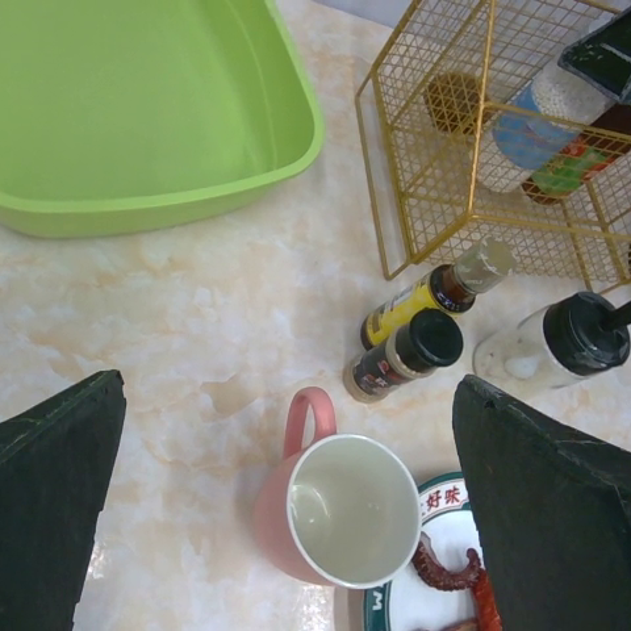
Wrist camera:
Vertical direction in the photo, the yellow-top bottle to the mug: down.
To avoid the yellow-top bottle, the gripper should sidestep left.
Horizontally, the mug falls on this side of the gripper in the photo: right
